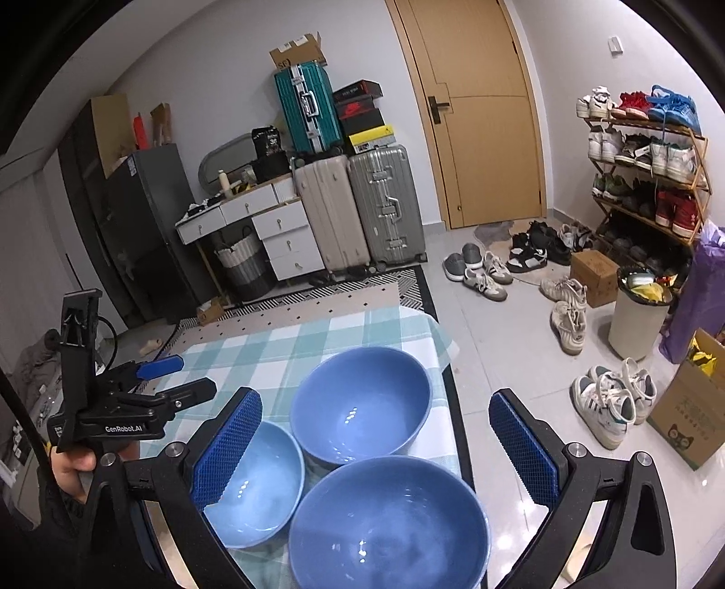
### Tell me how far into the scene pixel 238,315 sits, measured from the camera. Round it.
189 cm

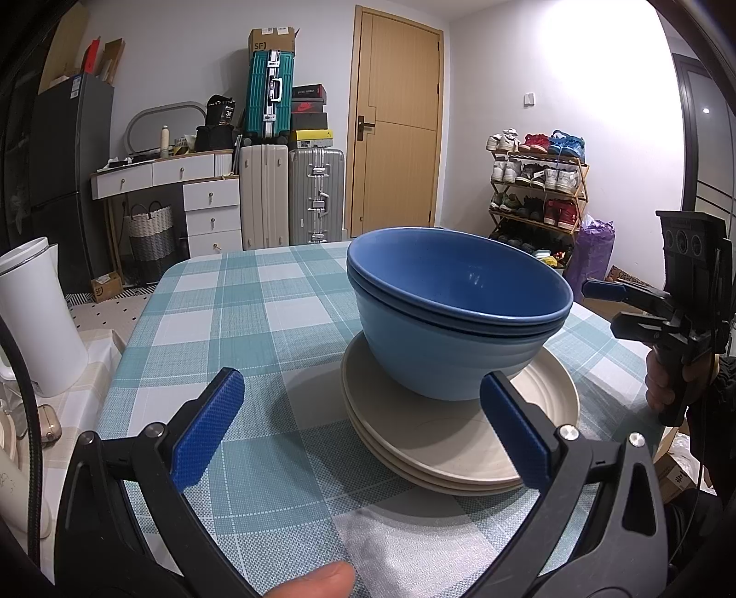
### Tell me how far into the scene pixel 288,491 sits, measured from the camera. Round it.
17 cm

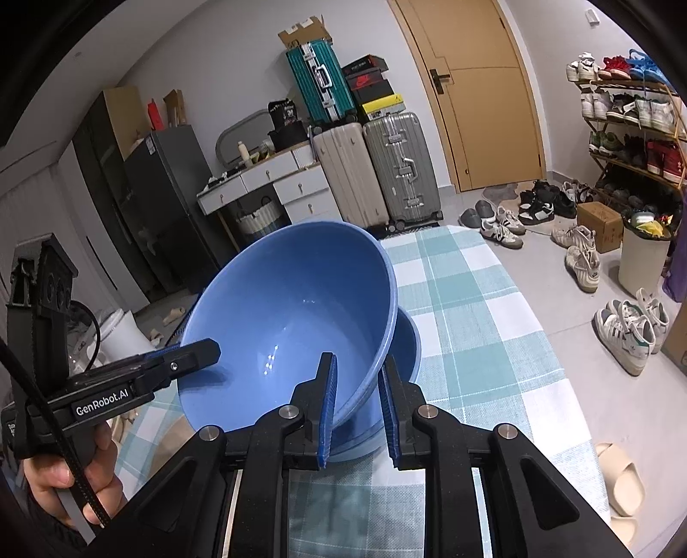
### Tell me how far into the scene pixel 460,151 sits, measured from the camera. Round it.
192 cm

